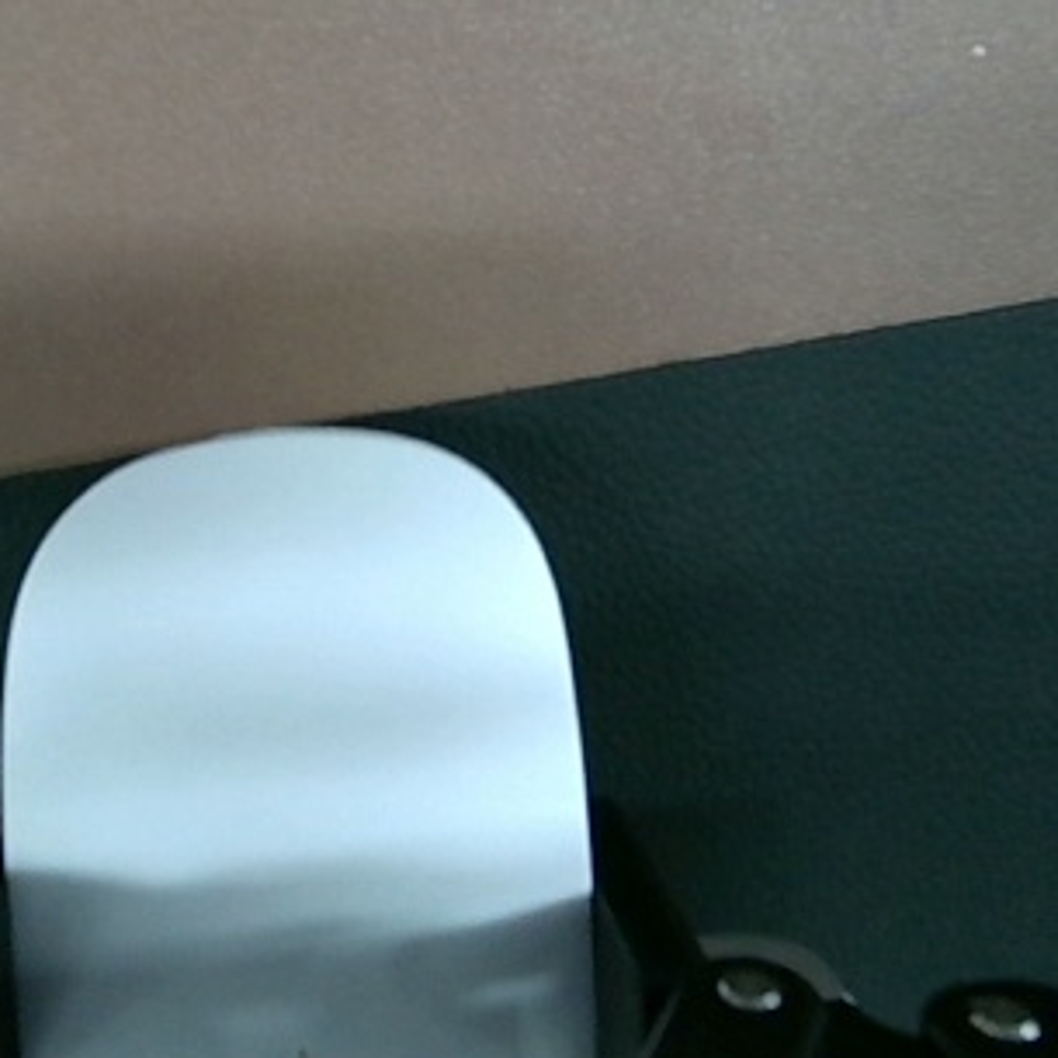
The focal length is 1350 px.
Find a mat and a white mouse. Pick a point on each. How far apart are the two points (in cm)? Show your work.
Mat: at (948, 643), depth ≈ 15.8 cm
White mouse: at (289, 712), depth ≈ 14.4 cm
Difference across the image ≈ 7.6 cm
Depth difference = 15.8 - 14.4 = 1.4 cm
Straight-line distance = √(difference across the image² + depth difference²) = √(7.6² + 1.4²) = 7.7 cm
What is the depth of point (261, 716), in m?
0.14
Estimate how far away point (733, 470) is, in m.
0.15
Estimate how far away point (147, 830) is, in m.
0.14
